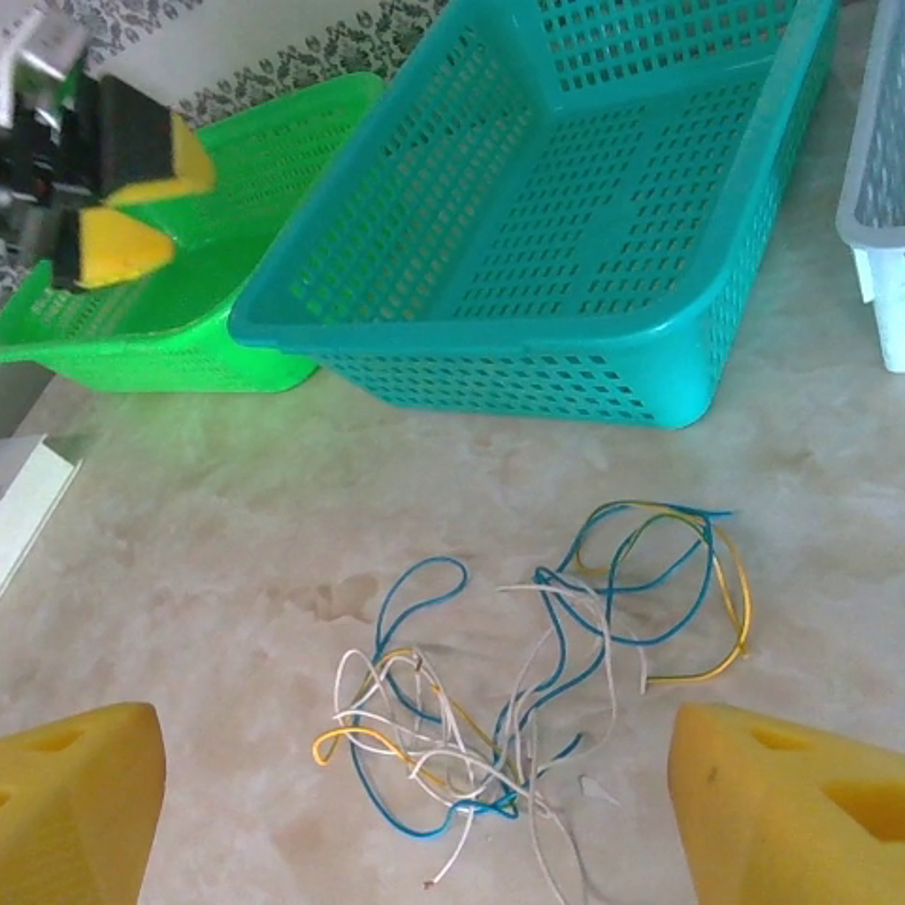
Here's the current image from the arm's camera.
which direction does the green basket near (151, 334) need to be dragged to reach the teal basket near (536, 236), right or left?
right
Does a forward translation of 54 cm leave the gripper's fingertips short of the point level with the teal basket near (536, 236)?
no
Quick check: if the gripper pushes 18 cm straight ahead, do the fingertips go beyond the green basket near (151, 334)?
no
